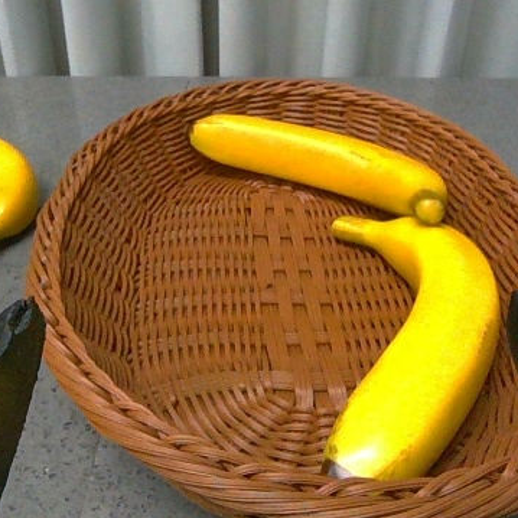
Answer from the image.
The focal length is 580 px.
> Find the gripper displacement, left-right and up-down in the camera view, that aligns it with the wicker basket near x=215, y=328.
1 cm to the left; 14 cm down.
> Tell me the along-axis distance from the gripper's tips to the wicker basket.
14 cm.
